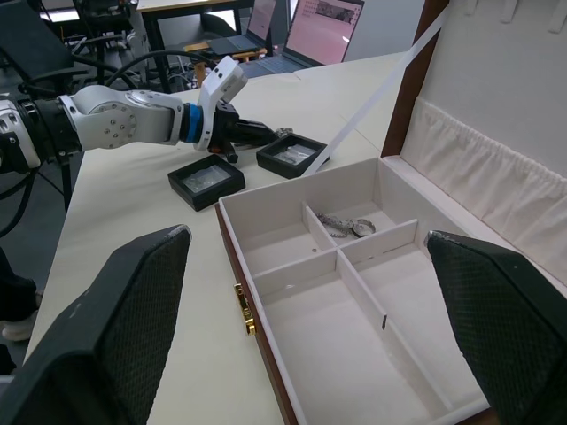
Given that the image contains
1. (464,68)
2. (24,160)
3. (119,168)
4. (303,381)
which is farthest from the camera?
(119,168)

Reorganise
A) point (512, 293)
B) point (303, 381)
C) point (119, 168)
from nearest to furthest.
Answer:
1. point (512, 293)
2. point (303, 381)
3. point (119, 168)

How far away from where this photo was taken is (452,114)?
286mm

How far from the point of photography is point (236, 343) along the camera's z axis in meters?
0.258

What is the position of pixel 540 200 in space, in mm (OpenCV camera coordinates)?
(167, -7, 223)

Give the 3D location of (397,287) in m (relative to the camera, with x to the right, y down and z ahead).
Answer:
(0.091, 0.062, 0.279)

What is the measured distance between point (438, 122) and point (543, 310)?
0.268 metres

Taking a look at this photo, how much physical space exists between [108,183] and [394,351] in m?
0.389

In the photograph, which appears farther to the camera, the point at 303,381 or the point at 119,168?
the point at 119,168

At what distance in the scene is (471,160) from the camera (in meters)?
0.269

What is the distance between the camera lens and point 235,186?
40.5 cm

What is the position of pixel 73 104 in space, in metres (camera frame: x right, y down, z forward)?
(-0.221, -0.112, 0.357)

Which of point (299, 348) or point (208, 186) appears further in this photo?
point (208, 186)

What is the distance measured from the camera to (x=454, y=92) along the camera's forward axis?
0.281m

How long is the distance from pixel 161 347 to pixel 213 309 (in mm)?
213

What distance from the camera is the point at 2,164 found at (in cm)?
32.7

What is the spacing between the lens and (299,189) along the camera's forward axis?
0.327m

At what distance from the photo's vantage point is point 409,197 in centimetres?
30.6

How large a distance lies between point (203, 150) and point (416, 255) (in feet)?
0.957

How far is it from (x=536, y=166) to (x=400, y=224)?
106mm

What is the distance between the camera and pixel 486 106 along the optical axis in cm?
25.6

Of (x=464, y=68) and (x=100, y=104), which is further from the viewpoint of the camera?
(x=100, y=104)

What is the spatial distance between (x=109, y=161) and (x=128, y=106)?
142 millimetres
